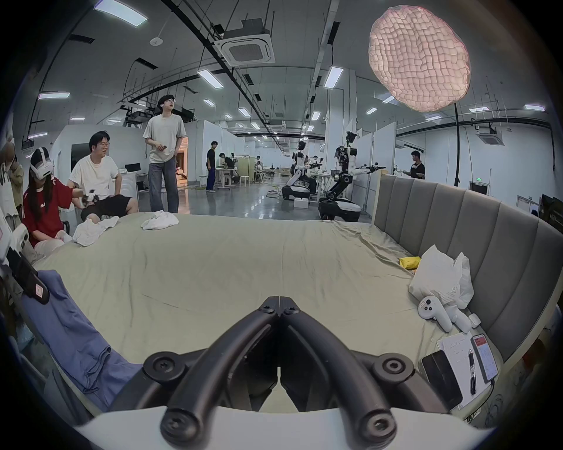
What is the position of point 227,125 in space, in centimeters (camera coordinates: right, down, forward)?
(-251.7, -470.4, 664.8)

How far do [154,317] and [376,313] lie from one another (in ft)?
1.798

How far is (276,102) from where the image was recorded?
6119mm

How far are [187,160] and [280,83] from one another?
5.053 m

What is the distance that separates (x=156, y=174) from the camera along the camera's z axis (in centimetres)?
178.9

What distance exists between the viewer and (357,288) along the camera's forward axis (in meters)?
0.443

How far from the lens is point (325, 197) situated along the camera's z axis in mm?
2674

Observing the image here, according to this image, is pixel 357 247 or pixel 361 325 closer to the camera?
pixel 361 325

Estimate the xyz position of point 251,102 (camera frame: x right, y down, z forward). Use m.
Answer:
(-1.210, -4.877, 5.379)

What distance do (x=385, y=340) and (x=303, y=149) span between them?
4190 millimetres

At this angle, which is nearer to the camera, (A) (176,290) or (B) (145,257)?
(A) (176,290)

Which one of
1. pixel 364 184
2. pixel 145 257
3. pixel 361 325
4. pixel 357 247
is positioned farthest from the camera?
pixel 364 184

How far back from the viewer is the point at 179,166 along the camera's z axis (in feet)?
20.862

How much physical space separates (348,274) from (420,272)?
0.250 metres

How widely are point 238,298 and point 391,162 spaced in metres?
2.768

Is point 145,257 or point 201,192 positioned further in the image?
point 201,192

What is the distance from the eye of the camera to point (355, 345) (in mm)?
267

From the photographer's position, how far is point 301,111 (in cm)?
633.4

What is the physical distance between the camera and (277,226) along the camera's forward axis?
3.004ft

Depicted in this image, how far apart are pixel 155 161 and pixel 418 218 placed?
2739mm

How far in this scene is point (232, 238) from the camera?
2.420ft

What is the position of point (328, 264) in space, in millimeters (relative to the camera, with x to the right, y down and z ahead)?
(168, 140, 567)

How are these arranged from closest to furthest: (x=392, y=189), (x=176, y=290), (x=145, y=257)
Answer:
(x=176, y=290) → (x=145, y=257) → (x=392, y=189)
